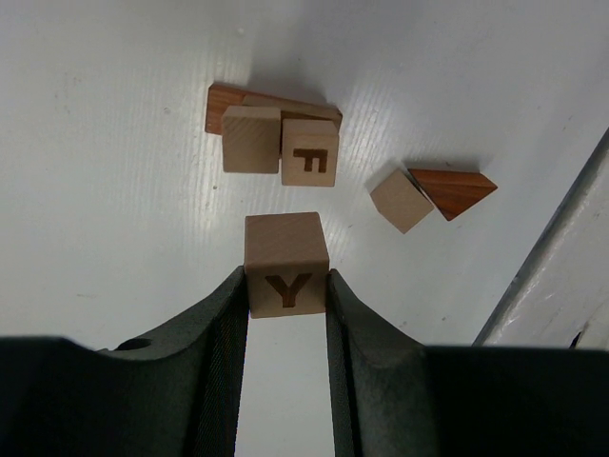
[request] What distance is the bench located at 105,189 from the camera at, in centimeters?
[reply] 28.1
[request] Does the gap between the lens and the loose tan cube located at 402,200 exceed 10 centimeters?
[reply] Yes
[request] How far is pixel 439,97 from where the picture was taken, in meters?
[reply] 0.260
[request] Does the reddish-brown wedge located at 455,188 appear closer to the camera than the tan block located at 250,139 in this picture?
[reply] No
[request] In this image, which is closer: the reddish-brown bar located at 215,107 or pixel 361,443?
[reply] pixel 361,443
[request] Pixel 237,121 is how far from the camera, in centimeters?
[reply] 18.9
